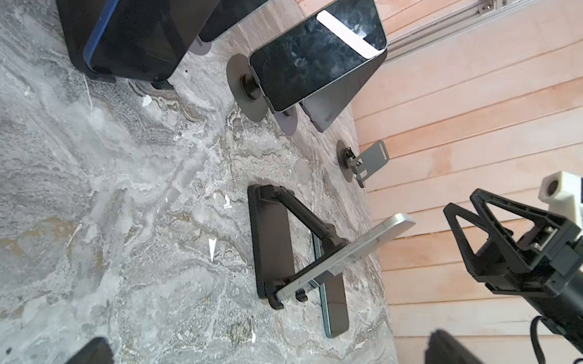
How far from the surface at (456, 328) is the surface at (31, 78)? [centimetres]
82.2 centimetres
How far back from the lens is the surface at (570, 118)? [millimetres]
693 millimetres
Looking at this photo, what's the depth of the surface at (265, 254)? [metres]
0.350 metres
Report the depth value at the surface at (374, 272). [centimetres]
70.1 centimetres
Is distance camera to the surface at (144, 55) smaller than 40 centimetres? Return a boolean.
true
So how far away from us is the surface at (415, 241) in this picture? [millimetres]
796 millimetres
